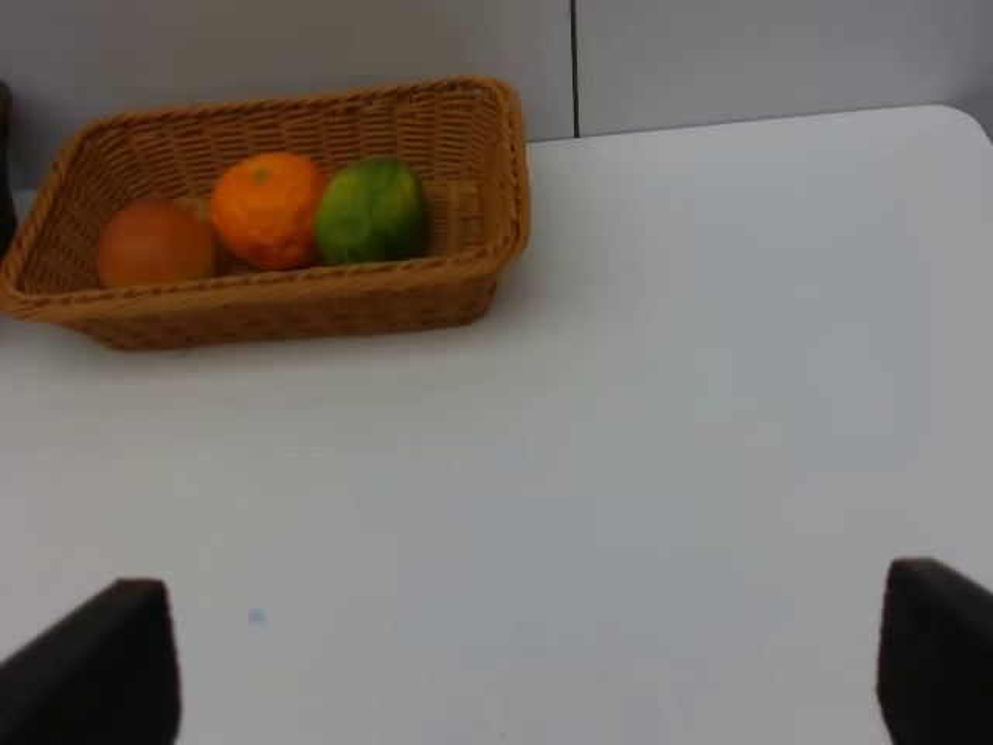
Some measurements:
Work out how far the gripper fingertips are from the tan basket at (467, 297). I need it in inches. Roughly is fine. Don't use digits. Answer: Sixteen inches.
